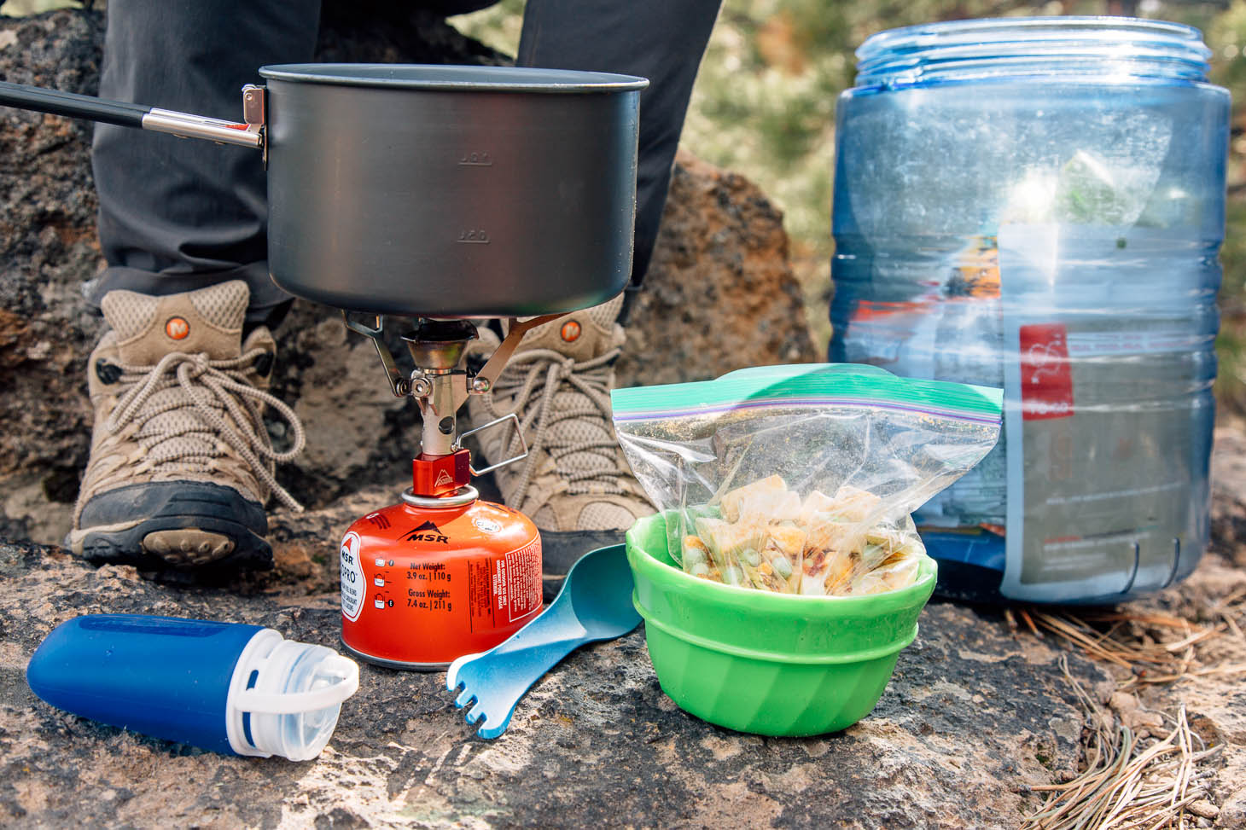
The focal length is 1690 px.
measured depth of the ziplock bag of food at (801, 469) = 30.4 in
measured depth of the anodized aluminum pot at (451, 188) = 27.2 in
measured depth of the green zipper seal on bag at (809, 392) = 30.6 in
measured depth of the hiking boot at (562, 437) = 37.8 in
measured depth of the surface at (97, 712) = 27.6 in
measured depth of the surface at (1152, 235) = 37.1 in
